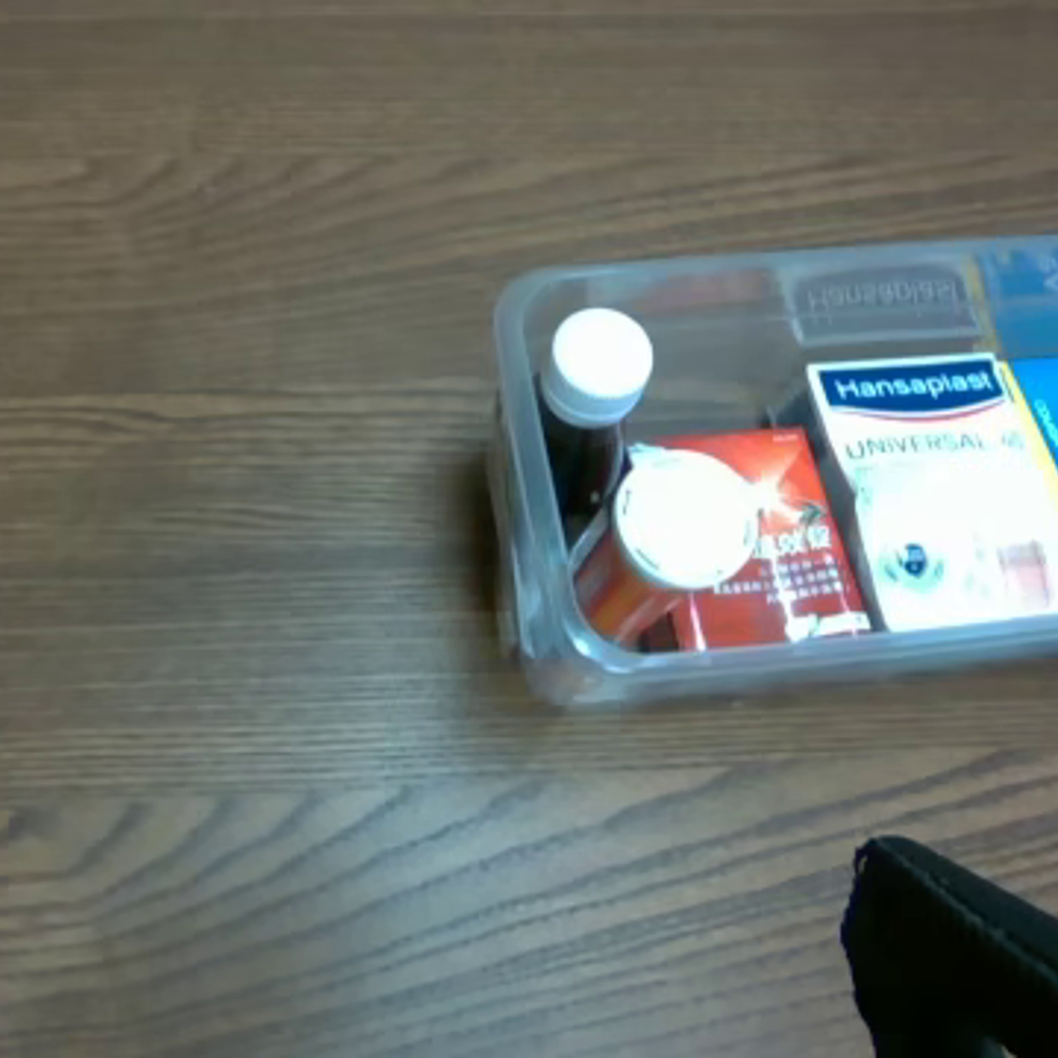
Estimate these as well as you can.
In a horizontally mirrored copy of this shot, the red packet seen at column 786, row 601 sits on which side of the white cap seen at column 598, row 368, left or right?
left
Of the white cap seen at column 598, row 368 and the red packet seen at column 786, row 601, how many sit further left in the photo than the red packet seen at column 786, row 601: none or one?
one
